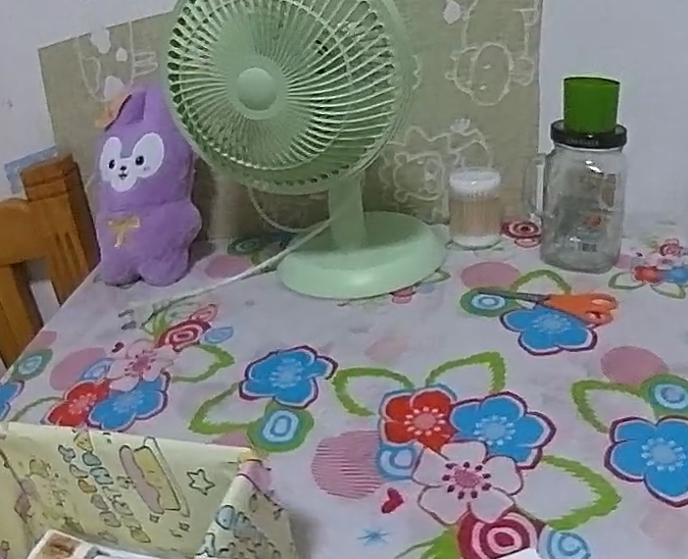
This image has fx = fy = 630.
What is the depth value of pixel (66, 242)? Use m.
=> Looks like 0.755m.
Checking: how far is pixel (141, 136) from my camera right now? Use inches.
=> The camera is 26.2in from pixel (141, 136).
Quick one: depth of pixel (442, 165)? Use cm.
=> The camera is 70.5cm from pixel (442, 165).
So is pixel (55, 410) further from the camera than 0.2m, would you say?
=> yes
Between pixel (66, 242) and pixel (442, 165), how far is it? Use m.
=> Close to 0.474m.
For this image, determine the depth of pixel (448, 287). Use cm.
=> I'd estimate 58.4cm.
